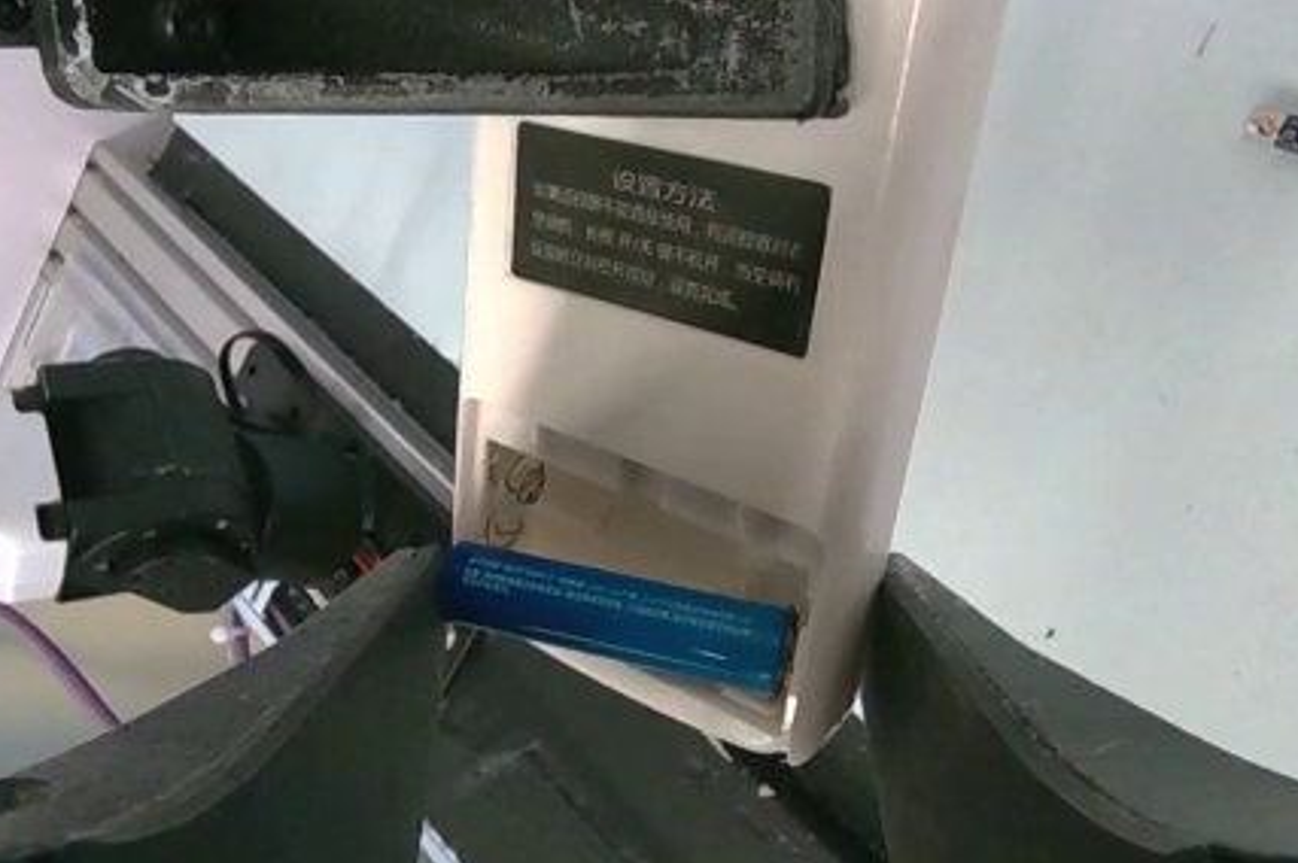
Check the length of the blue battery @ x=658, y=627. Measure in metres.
~0.042 metres.
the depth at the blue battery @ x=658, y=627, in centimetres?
~13.2 centimetres.
